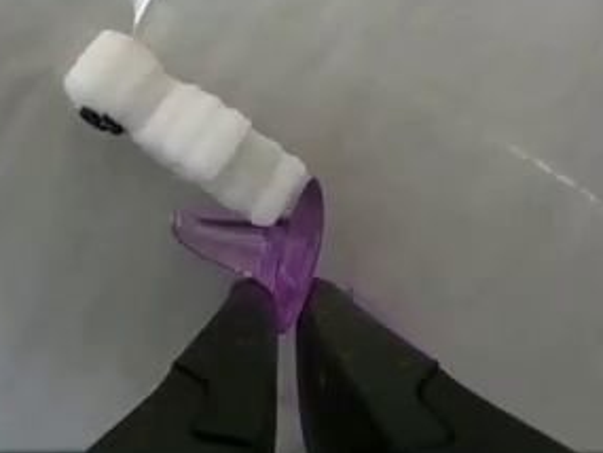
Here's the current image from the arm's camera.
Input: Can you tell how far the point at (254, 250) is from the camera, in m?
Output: around 0.107 m
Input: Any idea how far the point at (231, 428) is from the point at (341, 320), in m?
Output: around 0.031 m
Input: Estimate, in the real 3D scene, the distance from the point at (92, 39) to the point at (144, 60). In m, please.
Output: around 0.013 m
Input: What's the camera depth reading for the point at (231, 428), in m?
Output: around 0.063 m
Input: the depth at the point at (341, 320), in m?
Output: around 0.091 m
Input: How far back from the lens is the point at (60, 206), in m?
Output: around 0.098 m
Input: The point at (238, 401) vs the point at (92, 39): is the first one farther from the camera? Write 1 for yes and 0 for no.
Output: 0
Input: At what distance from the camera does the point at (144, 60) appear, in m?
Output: around 0.087 m
